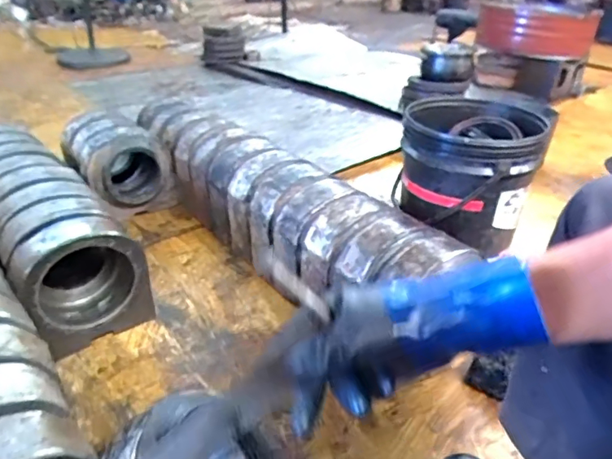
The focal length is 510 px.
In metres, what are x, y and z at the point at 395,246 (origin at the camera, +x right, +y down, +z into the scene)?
(0.159, 0.030, 0.914)

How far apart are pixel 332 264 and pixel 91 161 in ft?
2.596

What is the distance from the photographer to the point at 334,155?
200.9 centimetres

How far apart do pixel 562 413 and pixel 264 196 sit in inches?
30.13

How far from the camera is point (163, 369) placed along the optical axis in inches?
38.21

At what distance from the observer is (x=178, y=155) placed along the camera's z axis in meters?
1.499

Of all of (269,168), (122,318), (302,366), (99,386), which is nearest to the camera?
(302,366)

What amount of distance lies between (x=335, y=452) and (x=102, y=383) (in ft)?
1.484

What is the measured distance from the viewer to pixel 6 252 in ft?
3.290

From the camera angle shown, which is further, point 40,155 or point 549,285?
point 40,155

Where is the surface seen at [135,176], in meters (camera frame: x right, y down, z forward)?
(-0.528, -0.165, 1.600)

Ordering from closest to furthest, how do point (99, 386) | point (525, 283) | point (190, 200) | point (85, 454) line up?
1. point (525, 283)
2. point (85, 454)
3. point (99, 386)
4. point (190, 200)

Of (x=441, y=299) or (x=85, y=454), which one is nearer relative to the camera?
(x=441, y=299)

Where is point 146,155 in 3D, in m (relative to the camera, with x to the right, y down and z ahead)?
(-0.459, -0.212, 1.483)

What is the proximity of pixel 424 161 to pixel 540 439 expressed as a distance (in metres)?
0.609

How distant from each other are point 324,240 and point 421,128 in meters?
0.322

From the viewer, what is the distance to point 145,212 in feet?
5.050

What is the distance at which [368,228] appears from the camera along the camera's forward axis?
965mm

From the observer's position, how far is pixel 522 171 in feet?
3.406

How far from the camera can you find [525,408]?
2.052 feet

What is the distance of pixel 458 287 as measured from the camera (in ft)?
1.208

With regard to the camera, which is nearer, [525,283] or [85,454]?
[525,283]

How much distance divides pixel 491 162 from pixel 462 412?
0.472 meters
